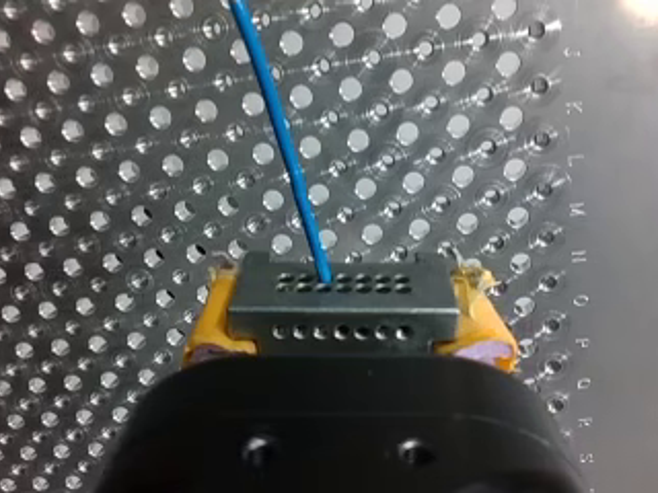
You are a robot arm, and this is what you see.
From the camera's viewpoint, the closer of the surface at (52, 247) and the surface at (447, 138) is the surface at (447, 138).
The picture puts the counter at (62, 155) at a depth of 274 mm.
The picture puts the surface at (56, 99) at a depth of 264 mm.
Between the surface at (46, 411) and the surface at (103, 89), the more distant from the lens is the surface at (46, 411).
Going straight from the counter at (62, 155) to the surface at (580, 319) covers 236 mm.
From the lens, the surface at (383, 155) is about 252 mm away.
